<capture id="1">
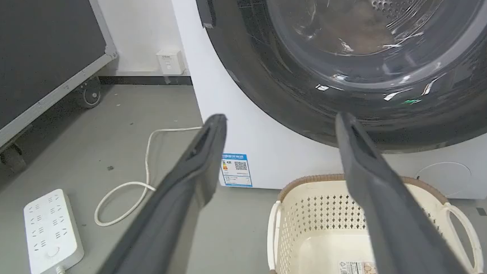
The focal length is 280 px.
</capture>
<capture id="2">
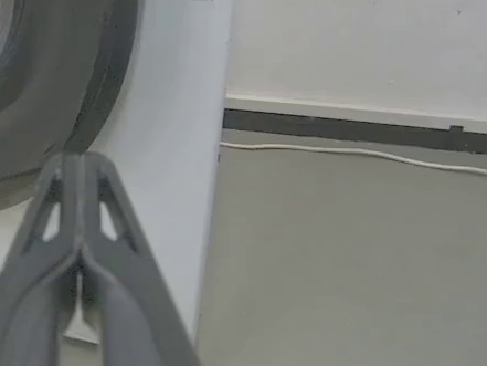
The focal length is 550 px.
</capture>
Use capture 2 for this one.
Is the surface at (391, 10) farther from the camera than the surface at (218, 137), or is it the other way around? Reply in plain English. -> The surface at (391, 10) is farther.
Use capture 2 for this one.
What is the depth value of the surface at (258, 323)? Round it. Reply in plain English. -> 74 cm or so.
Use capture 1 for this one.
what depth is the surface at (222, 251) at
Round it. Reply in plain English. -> Close to 62 cm.
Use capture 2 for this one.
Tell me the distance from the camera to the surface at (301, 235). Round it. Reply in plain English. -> Maybe 89 cm.
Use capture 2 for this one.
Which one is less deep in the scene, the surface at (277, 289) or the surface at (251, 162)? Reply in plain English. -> Looks like the surface at (277, 289).
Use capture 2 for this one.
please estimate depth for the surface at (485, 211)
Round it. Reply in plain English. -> 98 cm or so.
